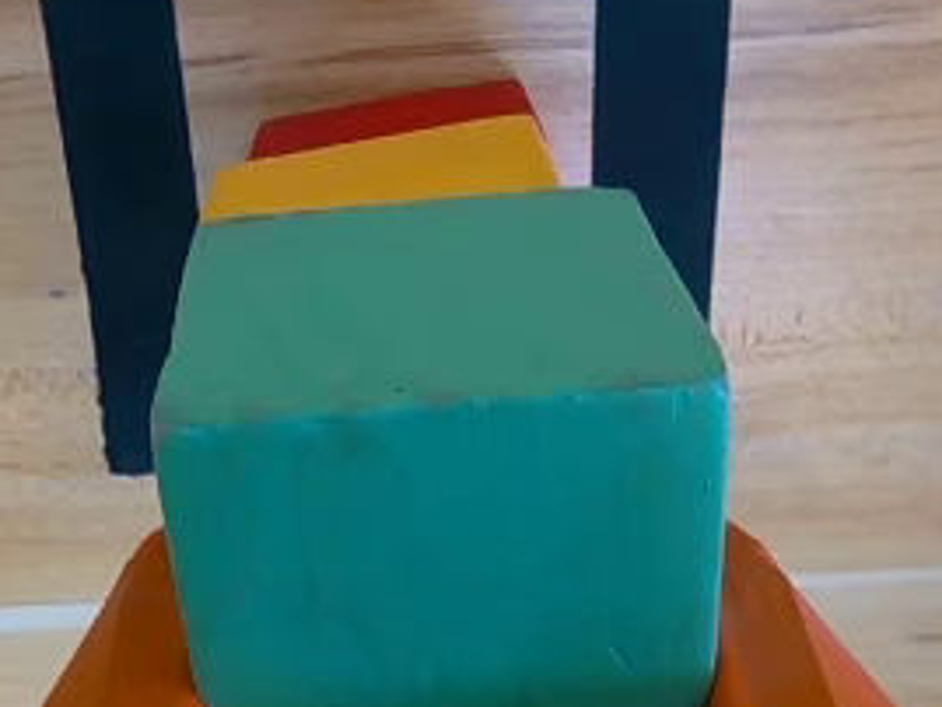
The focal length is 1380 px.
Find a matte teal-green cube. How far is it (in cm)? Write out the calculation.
Location: (446, 411)
Edges: (169, 536), (728, 489)
Span in the image = √((728 − 169)² + (536 − 489)²) = 561 px
Actual span ≈ 4.0 cm
Depth = focal length × actual span ÷ span in the image = 1380 × 4.0 ÷ 561 = 9.8 cm
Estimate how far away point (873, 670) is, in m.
0.259
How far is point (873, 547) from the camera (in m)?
0.246
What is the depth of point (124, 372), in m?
0.232
